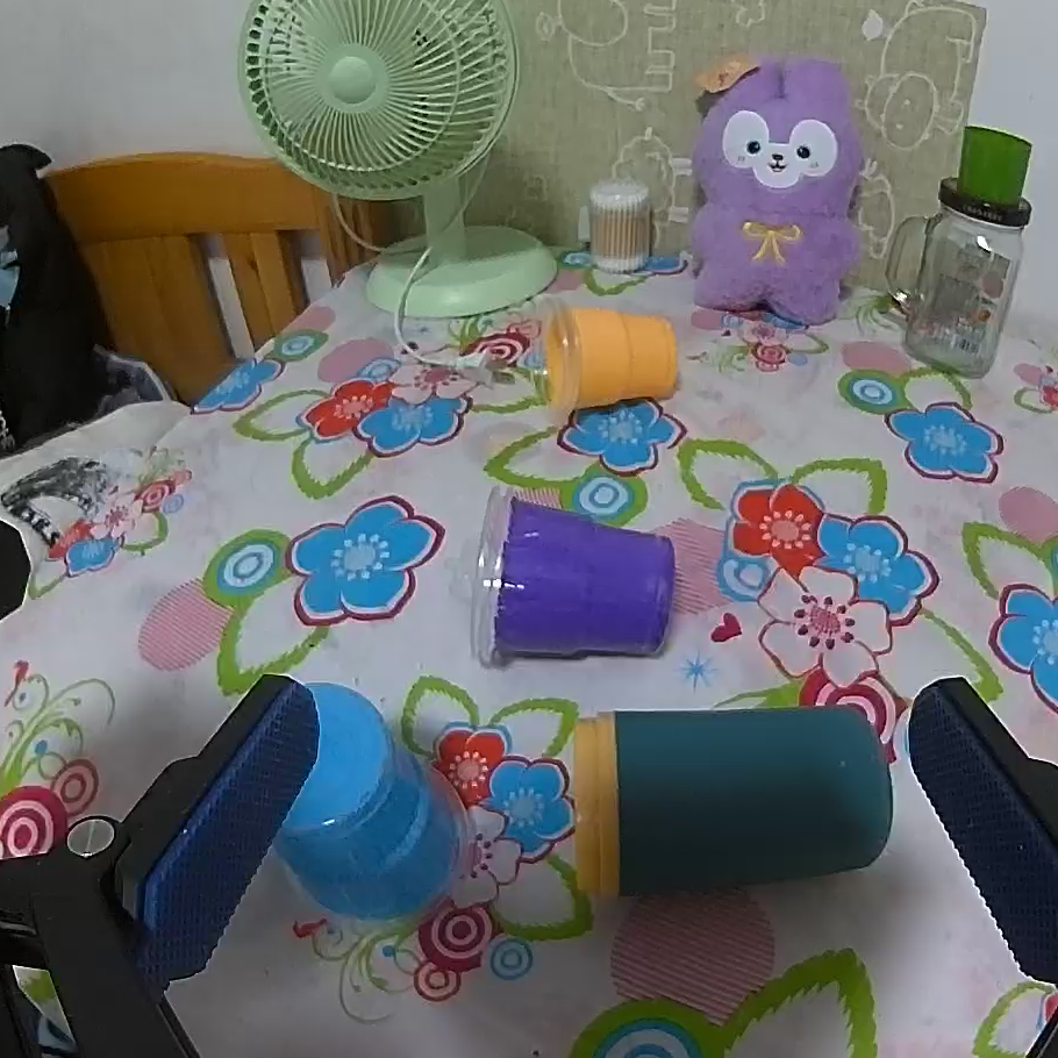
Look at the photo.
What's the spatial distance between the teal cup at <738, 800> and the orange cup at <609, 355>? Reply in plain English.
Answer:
It comes to 11.2 in.
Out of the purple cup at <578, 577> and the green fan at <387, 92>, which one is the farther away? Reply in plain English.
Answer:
The green fan is further away.
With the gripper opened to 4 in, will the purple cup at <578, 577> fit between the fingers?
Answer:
Yep
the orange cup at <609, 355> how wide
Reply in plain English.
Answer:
About 2.4 in.
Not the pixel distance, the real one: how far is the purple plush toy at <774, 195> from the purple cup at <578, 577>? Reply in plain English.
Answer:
Straight line: 14.6 in.
